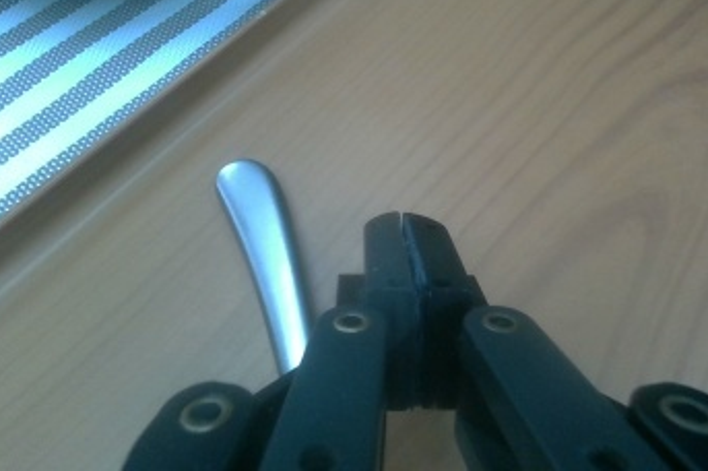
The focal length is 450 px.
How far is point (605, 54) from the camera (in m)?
0.167
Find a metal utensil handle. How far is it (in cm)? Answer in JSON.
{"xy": [265, 255], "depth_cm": 12.9}
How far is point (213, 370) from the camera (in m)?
0.119
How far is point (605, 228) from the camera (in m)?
0.136
